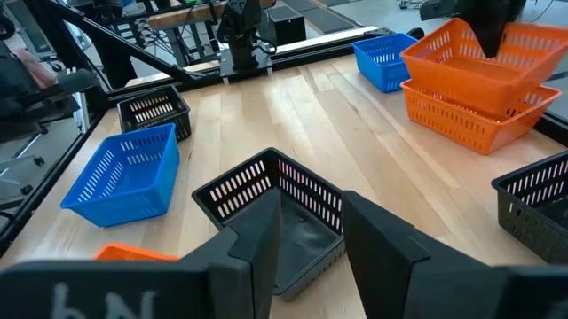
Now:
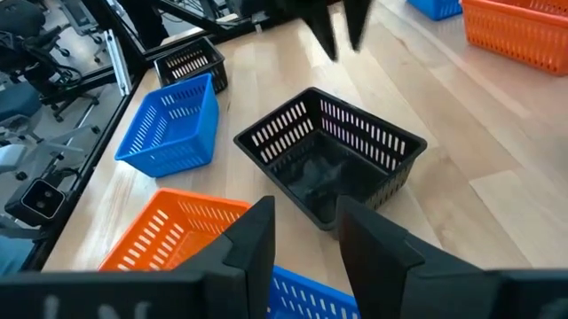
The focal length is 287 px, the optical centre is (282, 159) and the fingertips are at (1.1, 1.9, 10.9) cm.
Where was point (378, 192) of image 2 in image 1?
[327, 256]
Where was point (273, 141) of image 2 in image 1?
[231, 197]
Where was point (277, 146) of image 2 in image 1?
[235, 202]
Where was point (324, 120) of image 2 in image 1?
[281, 178]
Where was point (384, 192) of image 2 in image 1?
[333, 256]
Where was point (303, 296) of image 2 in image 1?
out of view
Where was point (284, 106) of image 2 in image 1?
[244, 165]
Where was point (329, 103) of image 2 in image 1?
[287, 164]
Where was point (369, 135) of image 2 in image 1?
[322, 197]
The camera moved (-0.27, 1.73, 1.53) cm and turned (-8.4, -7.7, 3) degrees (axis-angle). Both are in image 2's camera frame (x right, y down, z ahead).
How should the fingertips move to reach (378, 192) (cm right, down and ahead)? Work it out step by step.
Match in image 1: (327, 256)
Lens distortion: small
With the camera's turn undone = (327, 256) rotated by (8.4, 7.7, -3) degrees = (369, 210)
Shift in y = 210 − 192 = 18 px
Pixels from centre = 210 − 159 = 51 px
Depth = (focal length × move down − pixels from centre × move ahead) / shift = (287 × 1.73 − 51 × 1.53) / 18 = (496.51 − 78.03) / 18 = 418.48 / 18 = 23.2 cm
Right of the camera = (x − centre x) × depth / focal length = (378 − 282) × 23.2 / 287 = 7.8 cm
Down from the camera = (y − centre y) × depth / focal length = (192 − 159) × 23.2 / 287 = 2.7 cm
From the fingertips = (right, down, depth) − fingertips = (7.8, 2.7, 23.2) − (1.1, 1.9, 10.9) = (6.7, 0.8, 12.3) cm
If I closed now, would that point be between the fingertips? no
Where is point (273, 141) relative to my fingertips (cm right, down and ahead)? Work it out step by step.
Match in image 1: (231, 197)
Lens distortion: small
With the camera's turn undone = (231, 197) rotated by (8.4, 7.7, -3) degrees = (271, 156)
Shift in y = 156 − 141 = 15 px
Pixels from centre = 156 − 159 = -3 px
Depth = (focal length × move down − pixels from centre × move ahead) / shift = (287 × 1.73 − (-3) × 1.53) / 15 = (496.51 − (-4.59)) / 15 = 501.1 / 15 = 33.4 cm
Right of the camera = (x − centre x) × depth / focal length = (273 − 282) × 33.4 / 287 = -1.0 cm
Down from the camera = (y − centre y) × depth / focal length = (141 − 159) × 33.4 / 287 = -2.1 cm
From the fingertips = (right, down, depth) − fingertips = (-1.0, -2.1, 33.4) − (1.1, 1.9, 10.9) = (-2.1, -4.0, 22.5) cm
If I closed now, would that point be between the fingertips? no
